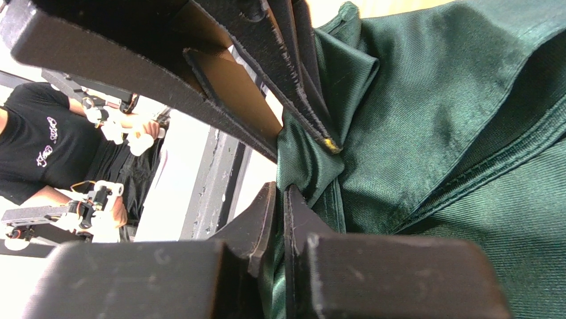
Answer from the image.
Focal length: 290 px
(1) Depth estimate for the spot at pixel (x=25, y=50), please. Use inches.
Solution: Approx. 3 in
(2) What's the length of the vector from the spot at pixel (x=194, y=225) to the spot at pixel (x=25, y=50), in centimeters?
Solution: Approx. 30 cm
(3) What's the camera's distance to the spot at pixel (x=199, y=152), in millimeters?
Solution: Approx. 435 mm
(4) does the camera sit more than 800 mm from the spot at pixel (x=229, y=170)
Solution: No
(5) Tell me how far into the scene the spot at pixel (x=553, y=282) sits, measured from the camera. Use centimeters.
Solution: Approx. 8 cm
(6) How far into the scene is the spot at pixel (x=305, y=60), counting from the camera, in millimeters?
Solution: Approx. 135 mm
